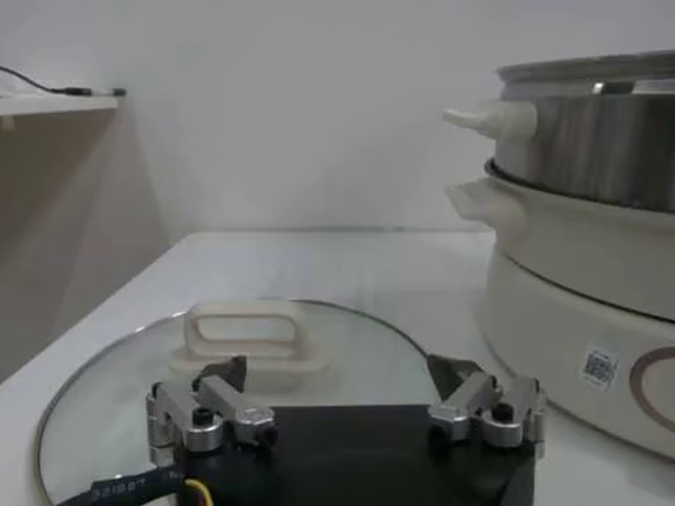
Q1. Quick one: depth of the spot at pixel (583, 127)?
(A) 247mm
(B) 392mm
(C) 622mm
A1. A

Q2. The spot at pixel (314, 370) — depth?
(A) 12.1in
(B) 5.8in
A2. A

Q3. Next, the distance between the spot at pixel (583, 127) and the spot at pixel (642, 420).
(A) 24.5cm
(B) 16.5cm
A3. B

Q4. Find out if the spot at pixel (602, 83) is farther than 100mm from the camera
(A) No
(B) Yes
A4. B

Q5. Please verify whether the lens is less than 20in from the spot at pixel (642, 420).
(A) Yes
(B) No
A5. A

